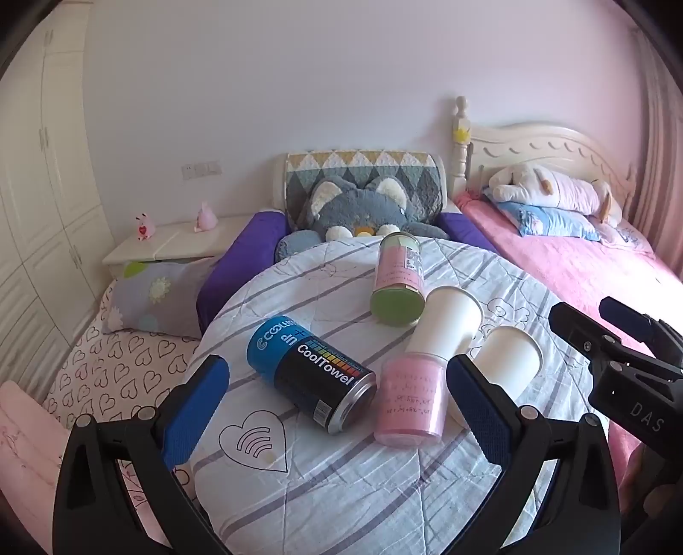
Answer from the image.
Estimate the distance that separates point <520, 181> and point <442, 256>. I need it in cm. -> 90.5 centimeters
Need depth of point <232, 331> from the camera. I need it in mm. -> 314 millimeters
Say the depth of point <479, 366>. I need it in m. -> 0.197 meters
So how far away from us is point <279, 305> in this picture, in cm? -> 35.5 centimeters
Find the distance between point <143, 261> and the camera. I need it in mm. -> 1050 millimeters
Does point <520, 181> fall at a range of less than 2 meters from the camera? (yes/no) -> Yes
